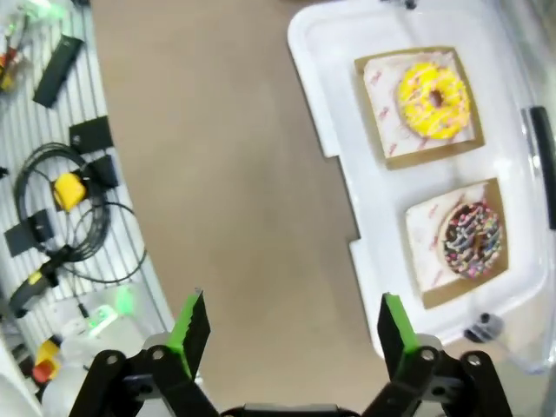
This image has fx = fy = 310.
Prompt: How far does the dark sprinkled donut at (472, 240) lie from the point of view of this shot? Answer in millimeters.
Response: 330 mm

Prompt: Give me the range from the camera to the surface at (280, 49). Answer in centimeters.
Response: 34.3 cm

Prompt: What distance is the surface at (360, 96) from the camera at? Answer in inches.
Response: 13.4 in

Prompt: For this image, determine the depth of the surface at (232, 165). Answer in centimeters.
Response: 35.9 cm

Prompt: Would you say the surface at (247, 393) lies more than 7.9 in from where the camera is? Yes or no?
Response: yes

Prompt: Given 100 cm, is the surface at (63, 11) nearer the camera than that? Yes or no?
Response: yes

